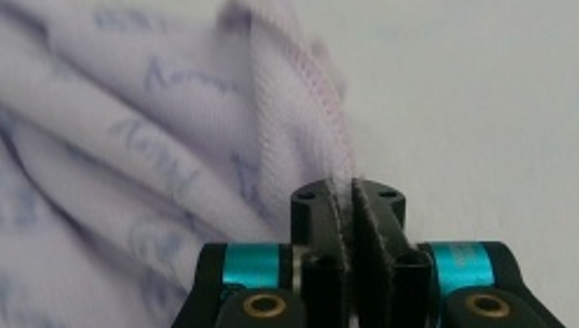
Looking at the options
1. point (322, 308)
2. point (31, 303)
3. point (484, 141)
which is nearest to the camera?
point (322, 308)

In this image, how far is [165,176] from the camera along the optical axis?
145 mm

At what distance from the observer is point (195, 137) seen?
5.86 inches

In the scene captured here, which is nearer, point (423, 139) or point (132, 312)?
point (132, 312)

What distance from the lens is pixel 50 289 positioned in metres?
0.143

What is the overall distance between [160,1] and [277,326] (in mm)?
236

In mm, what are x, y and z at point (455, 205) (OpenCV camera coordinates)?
(63, 16, 193)

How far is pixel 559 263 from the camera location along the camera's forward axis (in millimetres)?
178

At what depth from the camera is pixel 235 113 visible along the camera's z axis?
14.5cm

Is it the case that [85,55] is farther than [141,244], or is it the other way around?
[85,55]

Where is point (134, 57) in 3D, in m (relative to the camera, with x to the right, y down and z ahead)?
(-0.049, -0.033, 0.164)

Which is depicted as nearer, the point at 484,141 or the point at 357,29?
the point at 484,141

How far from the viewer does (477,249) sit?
0.272ft

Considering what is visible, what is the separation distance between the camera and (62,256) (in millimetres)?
152

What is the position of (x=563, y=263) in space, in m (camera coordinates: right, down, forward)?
(0.097, 0.036, 0.178)

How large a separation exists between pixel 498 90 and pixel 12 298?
204mm

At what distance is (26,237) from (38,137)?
0.113 feet

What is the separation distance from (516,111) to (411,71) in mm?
49

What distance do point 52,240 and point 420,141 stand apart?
142 mm

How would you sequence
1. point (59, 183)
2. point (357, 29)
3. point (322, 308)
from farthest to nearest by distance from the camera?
point (357, 29) > point (59, 183) > point (322, 308)

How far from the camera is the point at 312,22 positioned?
256mm

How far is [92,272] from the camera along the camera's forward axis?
0.495 feet

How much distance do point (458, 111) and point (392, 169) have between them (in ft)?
0.144
